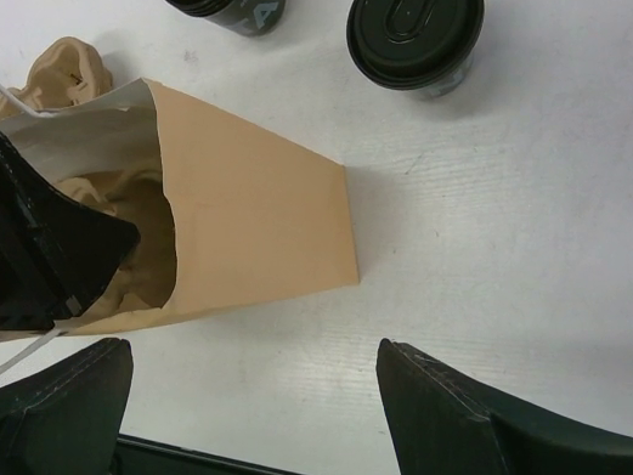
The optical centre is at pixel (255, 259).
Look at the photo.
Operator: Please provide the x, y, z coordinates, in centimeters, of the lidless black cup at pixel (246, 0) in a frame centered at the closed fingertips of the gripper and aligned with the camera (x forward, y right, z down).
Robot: (25.2, -0.5, -23.8)
